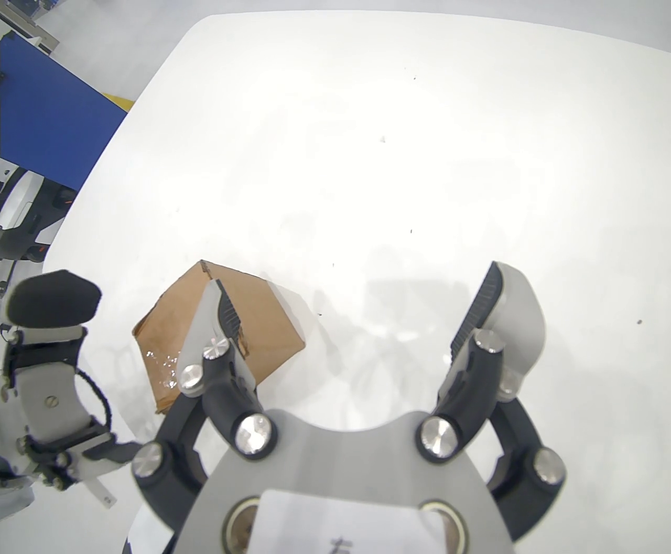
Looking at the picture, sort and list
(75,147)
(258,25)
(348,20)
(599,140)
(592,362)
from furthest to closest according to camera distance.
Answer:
1. (75,147)
2. (258,25)
3. (348,20)
4. (599,140)
5. (592,362)

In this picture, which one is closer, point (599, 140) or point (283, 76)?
point (599, 140)

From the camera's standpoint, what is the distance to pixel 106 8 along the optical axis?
9.689ft

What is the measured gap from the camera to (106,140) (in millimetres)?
989

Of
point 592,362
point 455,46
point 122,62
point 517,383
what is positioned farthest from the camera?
point 122,62

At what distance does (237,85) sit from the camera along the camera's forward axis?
1.185ft

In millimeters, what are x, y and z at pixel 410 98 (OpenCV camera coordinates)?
(72, -171, 260)

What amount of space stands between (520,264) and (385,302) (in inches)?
4.19

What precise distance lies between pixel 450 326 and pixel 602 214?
0.140 metres

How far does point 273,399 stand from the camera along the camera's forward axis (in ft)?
0.721

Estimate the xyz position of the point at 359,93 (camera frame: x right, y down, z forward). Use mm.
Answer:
(20, -193, 283)

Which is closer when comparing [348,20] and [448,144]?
[448,144]

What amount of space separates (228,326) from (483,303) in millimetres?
95

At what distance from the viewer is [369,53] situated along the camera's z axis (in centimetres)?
29.4

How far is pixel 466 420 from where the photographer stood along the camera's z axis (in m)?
0.064

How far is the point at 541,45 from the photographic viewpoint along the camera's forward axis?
228mm

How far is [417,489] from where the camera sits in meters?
0.049

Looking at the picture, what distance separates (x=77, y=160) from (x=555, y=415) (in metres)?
1.516

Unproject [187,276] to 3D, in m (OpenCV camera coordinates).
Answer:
(-0.106, 0.008, 0.170)

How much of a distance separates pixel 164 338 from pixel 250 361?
0.206 feet

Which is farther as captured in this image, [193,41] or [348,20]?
[193,41]

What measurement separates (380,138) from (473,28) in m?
0.158

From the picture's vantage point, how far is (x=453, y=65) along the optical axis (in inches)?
9.99
